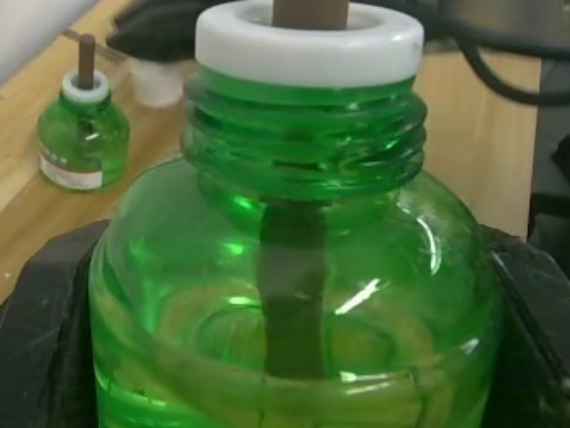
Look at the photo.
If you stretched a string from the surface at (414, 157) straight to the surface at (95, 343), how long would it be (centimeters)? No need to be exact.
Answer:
4 centimeters
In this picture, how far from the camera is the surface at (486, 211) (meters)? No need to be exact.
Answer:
0.36 meters
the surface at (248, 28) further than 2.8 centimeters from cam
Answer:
Yes
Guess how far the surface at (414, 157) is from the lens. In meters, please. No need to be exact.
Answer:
0.07 meters
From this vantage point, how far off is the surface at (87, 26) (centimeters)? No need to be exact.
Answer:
40 centimeters
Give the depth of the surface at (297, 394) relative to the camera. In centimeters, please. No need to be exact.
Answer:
6 centimeters
